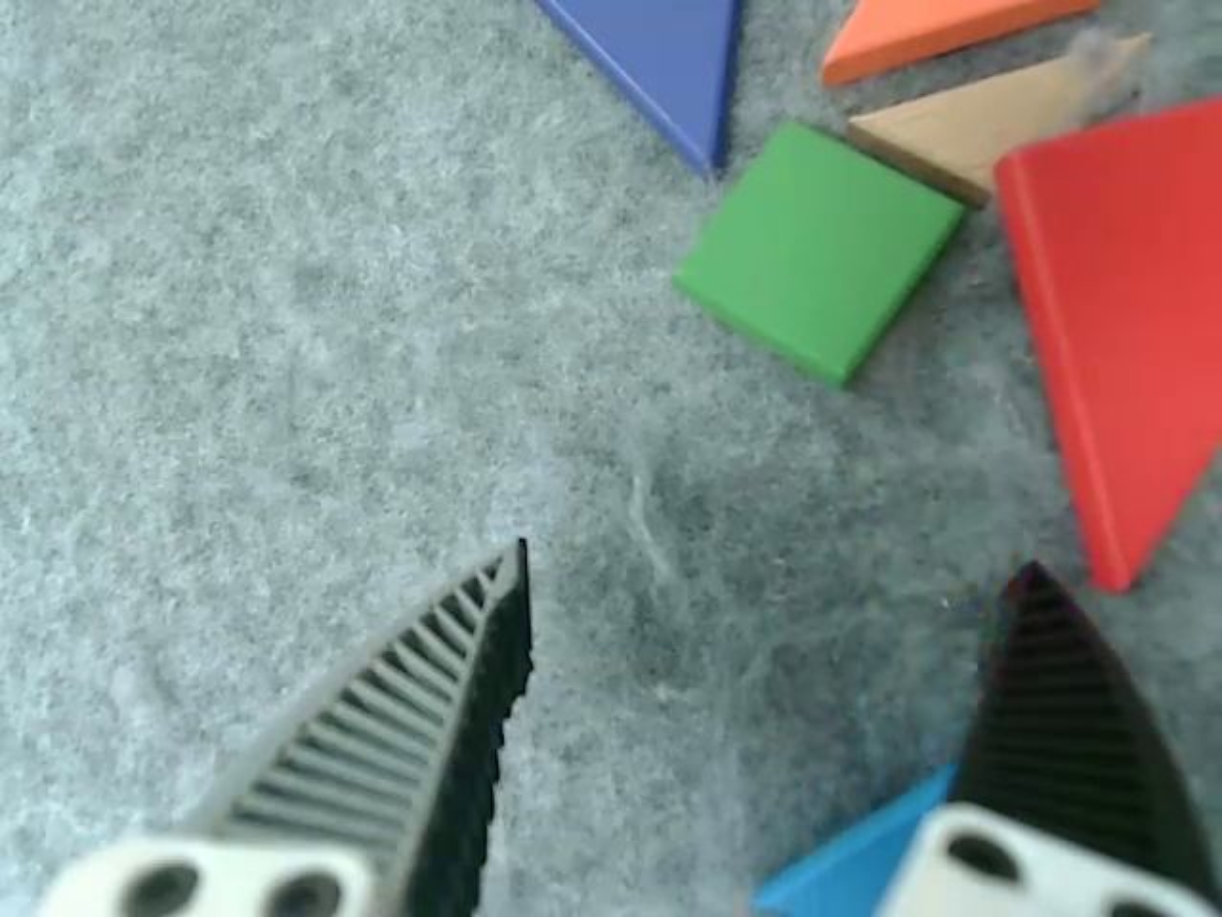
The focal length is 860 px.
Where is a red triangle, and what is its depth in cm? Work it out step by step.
Position in the image: (1114, 205)
Edges: (1104, 126), (1193, 486)
Apparent size = sqrt((1193 - 1104)**2 + (486 - 126)**2) = 371 px
Real size ~ 5.5 cm
Depth = focal length * real size / apparent size = 860 * 5.5 / 371 = 12.7 cm
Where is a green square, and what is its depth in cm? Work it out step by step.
Position in the image: (816, 247)
Edges: (758, 338), (873, 160)
Apparent size = sqrt((873 - 758)**2 + (338 - 160)**2) = 212 px
Real size ~ 3.5 cm
Depth = focal length * real size / apparent size = 860 * 3.5 / 212 = 14.2 cm
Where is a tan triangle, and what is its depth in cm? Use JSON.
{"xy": [948, 138], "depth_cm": 14.3}
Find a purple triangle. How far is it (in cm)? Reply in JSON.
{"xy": [663, 48], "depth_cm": 15.7}
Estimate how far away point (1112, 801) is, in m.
0.071
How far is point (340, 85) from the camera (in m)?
0.187
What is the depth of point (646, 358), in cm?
15.8
